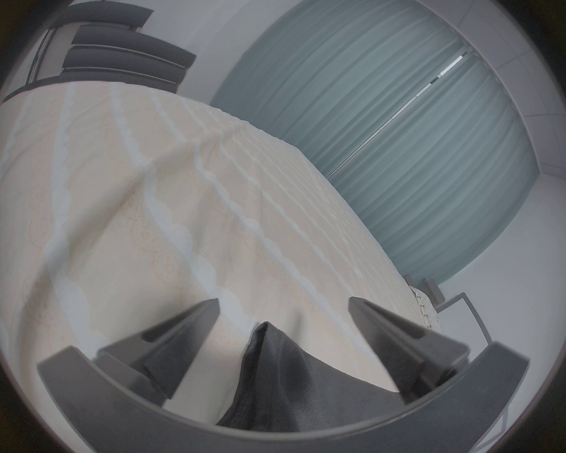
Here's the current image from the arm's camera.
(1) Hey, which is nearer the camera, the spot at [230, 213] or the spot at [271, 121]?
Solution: The spot at [230, 213] is closer.
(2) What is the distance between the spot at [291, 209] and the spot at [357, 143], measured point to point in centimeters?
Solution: My estimate is 125.0 cm.
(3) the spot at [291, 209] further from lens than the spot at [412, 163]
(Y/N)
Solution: N
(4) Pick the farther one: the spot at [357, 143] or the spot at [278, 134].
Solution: That would be the spot at [278, 134].
